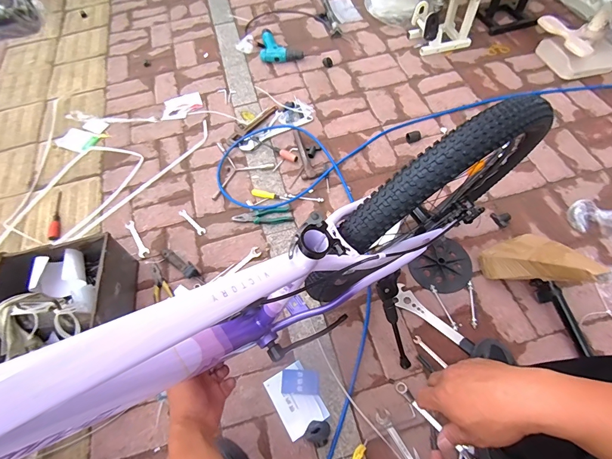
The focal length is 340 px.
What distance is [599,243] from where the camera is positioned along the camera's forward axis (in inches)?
37.19

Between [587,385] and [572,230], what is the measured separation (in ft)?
2.676

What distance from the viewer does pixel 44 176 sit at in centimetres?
122.7

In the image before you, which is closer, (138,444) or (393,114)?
(138,444)

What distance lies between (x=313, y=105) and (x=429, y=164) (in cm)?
94.8

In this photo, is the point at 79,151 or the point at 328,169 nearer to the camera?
the point at 328,169

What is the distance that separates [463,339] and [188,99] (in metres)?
1.290

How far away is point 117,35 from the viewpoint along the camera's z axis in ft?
5.412

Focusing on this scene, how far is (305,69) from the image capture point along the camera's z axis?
4.679ft

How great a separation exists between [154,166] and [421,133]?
0.944 metres

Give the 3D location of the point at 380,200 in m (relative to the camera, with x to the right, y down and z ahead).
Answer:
(0.103, -0.040, 0.472)

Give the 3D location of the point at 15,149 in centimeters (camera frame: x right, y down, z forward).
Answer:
(-111.1, -30.5, 130.9)

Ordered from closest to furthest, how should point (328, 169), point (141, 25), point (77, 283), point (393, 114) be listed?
point (77, 283) < point (328, 169) < point (393, 114) < point (141, 25)

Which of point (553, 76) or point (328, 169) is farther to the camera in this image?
point (553, 76)

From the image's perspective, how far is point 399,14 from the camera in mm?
1497

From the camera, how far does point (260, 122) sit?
1.270 meters

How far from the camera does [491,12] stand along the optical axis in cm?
148.0

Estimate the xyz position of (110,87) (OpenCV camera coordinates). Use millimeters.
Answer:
(-824, -600, 1441)

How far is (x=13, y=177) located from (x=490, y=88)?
178.3 cm

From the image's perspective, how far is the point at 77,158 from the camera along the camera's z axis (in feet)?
4.110

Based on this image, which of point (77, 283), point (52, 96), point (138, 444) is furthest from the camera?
point (52, 96)

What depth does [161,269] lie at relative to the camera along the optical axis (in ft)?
3.310

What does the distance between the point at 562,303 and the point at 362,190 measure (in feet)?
1.960
